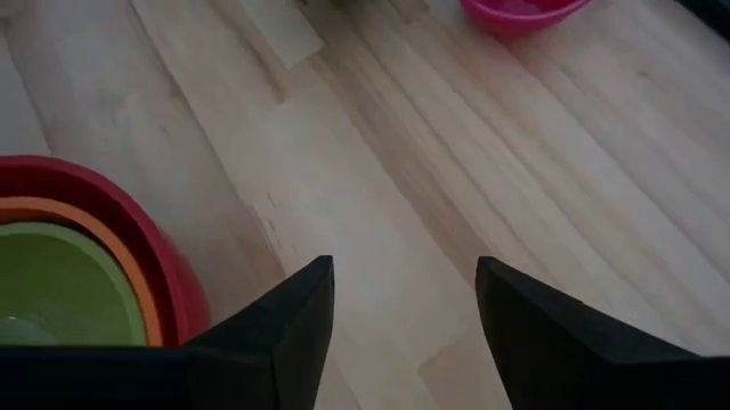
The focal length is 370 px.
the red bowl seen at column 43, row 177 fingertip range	228 mm
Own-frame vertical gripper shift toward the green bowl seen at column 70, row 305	down
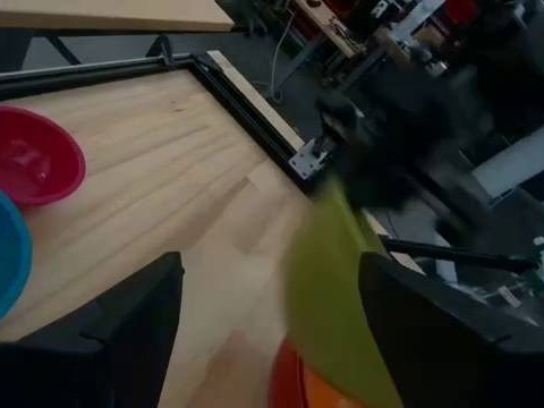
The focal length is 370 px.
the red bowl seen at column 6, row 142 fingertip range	373 mm
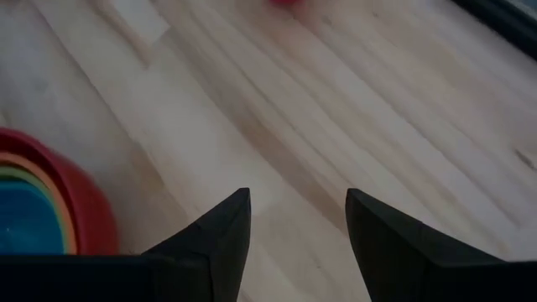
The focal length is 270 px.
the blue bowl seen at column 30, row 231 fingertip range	362 mm
